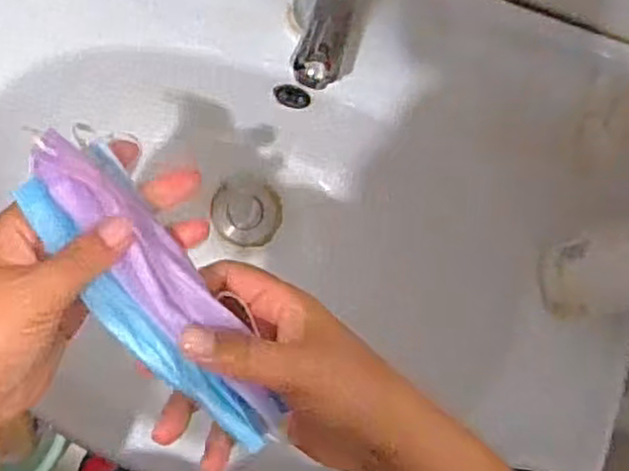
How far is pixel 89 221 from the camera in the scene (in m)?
0.334

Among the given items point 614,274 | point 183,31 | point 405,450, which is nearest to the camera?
point 405,450

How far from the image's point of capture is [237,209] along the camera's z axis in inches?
27.22

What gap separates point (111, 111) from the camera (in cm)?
60.0

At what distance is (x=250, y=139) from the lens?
66.8 cm

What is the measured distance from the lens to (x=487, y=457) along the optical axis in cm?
36.5

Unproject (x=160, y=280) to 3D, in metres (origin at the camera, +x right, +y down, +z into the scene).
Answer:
(-0.075, 0.022, 0.340)

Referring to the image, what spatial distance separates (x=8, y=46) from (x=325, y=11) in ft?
0.845

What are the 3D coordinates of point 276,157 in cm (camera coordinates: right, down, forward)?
(-3.9, -7.2, 67.9)

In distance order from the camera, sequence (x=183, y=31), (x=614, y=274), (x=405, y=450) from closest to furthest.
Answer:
(x=405, y=450) → (x=614, y=274) → (x=183, y=31)

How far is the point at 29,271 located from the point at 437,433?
8.25 inches

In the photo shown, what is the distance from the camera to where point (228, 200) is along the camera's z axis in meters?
0.677

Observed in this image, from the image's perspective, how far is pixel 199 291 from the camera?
0.350 metres

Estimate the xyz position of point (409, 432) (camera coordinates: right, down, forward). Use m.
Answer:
(0.043, 0.096, 0.360)

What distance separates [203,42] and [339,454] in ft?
1.248

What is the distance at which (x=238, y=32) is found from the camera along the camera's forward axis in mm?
617

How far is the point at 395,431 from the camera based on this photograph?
0.358 m

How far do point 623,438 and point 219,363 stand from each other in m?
0.880

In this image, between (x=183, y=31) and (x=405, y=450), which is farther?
(x=183, y=31)

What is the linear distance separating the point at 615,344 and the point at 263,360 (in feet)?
1.087

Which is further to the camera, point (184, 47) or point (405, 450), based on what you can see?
point (184, 47)

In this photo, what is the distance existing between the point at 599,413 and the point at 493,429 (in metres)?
0.084

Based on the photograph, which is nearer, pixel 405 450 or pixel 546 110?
pixel 405 450
